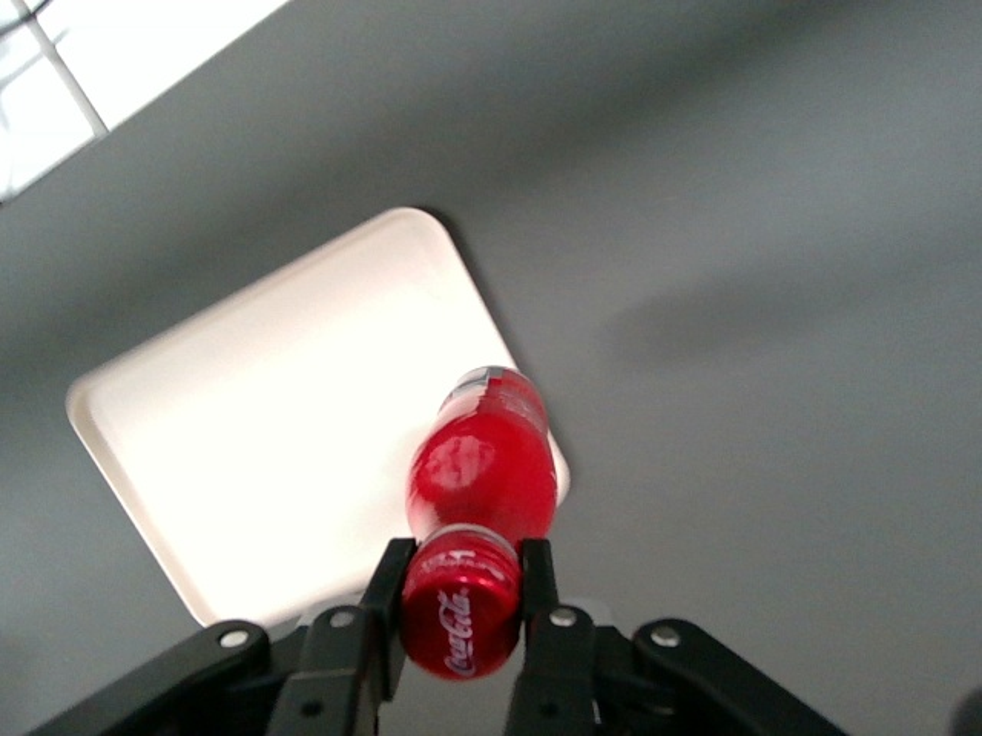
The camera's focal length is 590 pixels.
1 centimetre of clearance, enough for the red cap?
no
which is deeper the coke bottle or the red cap
the coke bottle
